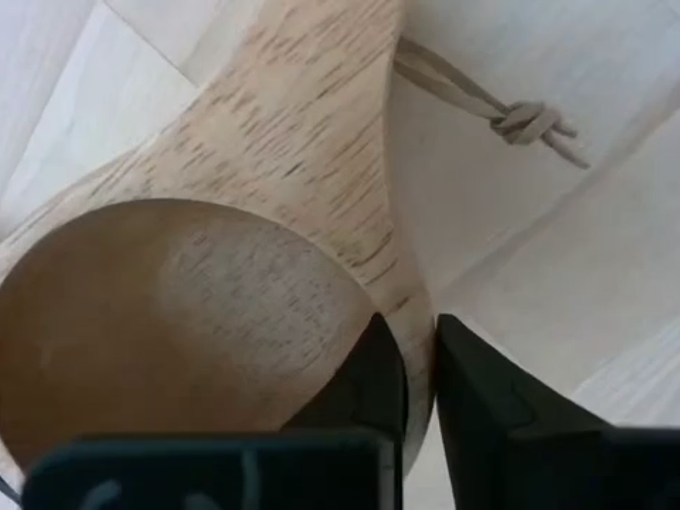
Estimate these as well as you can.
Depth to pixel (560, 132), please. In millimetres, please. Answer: 119 millimetres.
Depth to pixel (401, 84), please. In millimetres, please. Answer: 126 millimetres.
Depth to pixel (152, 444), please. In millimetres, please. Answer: 36 millimetres.
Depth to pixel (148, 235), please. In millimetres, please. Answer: 106 millimetres.
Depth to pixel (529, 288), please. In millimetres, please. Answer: 134 millimetres.
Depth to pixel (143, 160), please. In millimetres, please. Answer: 82 millimetres.
